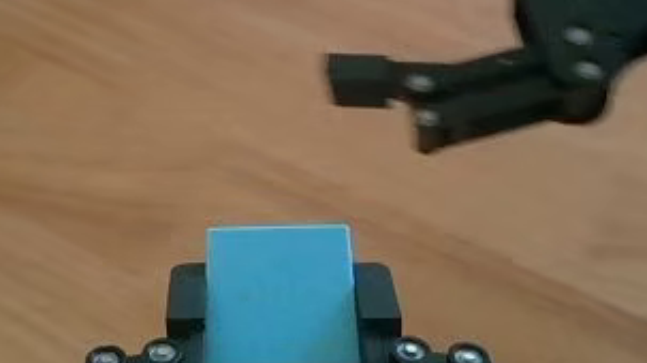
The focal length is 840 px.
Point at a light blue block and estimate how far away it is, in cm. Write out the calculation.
Pixel: (278, 280)
Edge pixels: (208, 313), (353, 313)
Span in pixels = 353 − 208 = 145 px
True span ≈ 2.7 cm
Depth = focal length × true span / span in pixels = 840 × 2.7 / 145 = 15.6 cm
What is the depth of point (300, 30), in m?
0.41
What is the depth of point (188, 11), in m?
0.42
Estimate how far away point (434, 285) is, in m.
0.32
